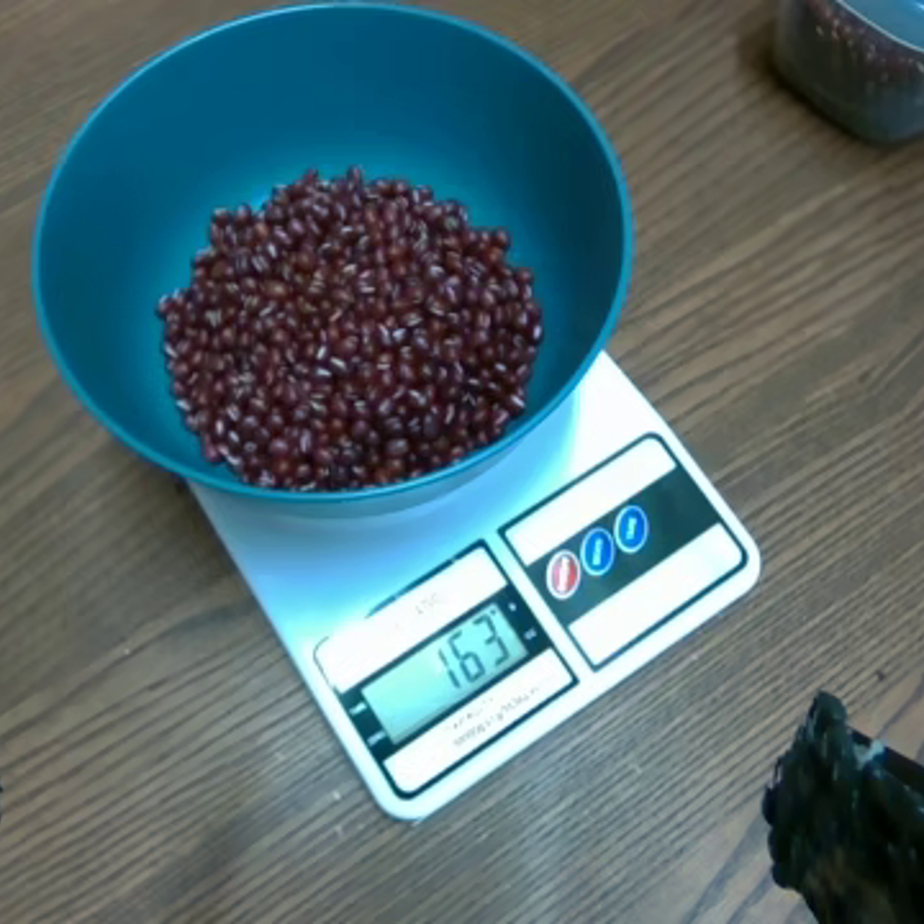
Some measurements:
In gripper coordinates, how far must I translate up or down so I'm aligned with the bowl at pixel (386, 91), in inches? For the arm to point straight at the bowl at pixel (386, 91), its up/down shift in the gripper's frame is 2.4 in up.
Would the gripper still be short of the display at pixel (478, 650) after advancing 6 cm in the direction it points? yes
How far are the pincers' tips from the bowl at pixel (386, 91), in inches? Measured at the fingertips, my distance to the bowl at pixel (386, 91) is 9.7 in.
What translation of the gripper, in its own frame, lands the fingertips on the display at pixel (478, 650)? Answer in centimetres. The TCP reaches the display at pixel (478, 650) after a tool-frame translation of 2.6 cm to the right, 10.1 cm down and 14.6 cm forward.
